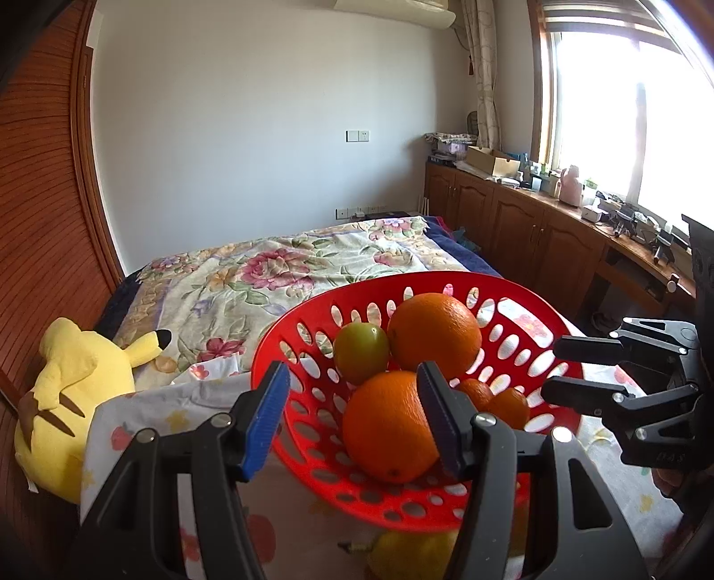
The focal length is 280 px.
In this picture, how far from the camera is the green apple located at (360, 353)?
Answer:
21.3 centimeters
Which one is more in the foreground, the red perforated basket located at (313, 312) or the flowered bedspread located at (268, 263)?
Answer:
the red perforated basket
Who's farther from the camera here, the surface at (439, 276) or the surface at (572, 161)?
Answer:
the surface at (572, 161)
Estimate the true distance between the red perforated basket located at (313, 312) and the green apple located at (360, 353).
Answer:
5.5 centimeters
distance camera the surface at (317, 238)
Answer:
121.1 centimeters
